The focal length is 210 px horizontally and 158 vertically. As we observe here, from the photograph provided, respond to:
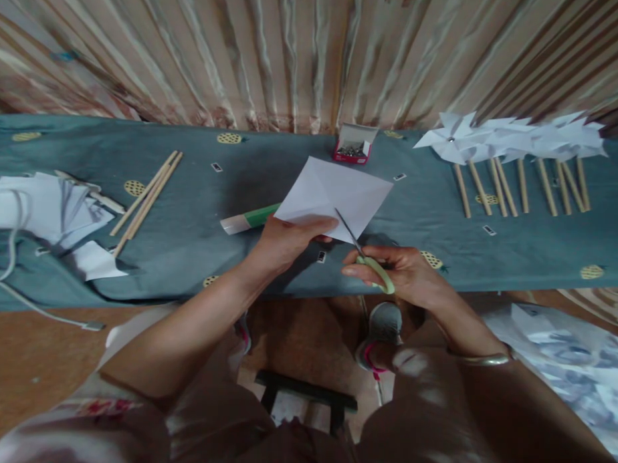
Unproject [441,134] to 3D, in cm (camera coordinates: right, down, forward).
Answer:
(22.9, -22.1, 37.6)

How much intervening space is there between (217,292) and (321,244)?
0.16 m

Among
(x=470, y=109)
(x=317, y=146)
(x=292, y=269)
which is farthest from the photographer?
(x=470, y=109)

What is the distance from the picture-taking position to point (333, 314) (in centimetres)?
68.8

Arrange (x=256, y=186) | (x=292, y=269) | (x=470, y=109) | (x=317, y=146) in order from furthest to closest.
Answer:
(x=470, y=109) → (x=317, y=146) → (x=256, y=186) → (x=292, y=269)

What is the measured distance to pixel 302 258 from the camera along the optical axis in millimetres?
299

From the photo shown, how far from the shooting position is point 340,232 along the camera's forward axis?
24.4 centimetres

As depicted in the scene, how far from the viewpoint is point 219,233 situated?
11.76 inches

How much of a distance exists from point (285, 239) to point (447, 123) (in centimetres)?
40.7

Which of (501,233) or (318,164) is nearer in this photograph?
(318,164)

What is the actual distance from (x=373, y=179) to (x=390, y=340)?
1.957 feet

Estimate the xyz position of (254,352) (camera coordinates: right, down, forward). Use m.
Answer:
(-0.166, 0.484, 0.632)

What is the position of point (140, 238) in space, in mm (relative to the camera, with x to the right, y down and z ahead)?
(-233, 14, 293)

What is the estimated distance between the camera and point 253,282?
20.7 centimetres

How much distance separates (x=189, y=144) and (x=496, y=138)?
1.687ft

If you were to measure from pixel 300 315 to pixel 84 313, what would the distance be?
0.68m

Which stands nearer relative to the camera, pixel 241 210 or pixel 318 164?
pixel 318 164

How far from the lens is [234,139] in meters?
0.36

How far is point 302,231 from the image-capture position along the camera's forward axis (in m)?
0.21

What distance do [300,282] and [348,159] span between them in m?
0.27

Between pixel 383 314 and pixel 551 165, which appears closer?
pixel 551 165

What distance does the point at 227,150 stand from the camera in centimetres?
35.2

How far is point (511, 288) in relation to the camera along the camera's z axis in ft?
1.04
